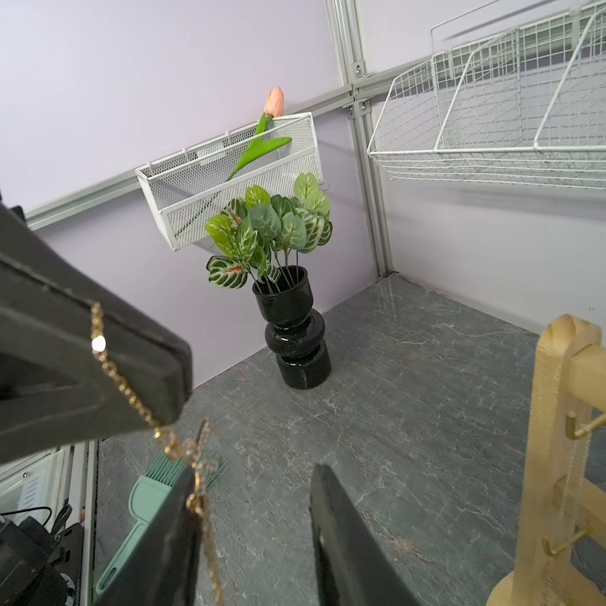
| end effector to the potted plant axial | 42 cm |
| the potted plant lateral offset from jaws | right by 2 cm |
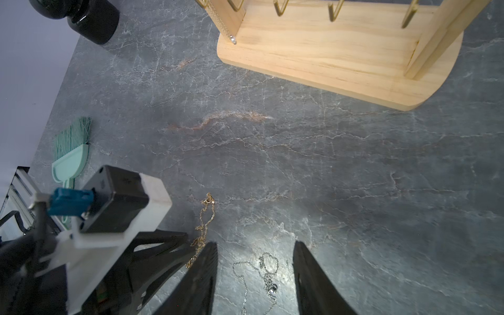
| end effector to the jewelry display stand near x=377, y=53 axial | 13 cm |
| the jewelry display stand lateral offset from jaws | right by 12 cm |
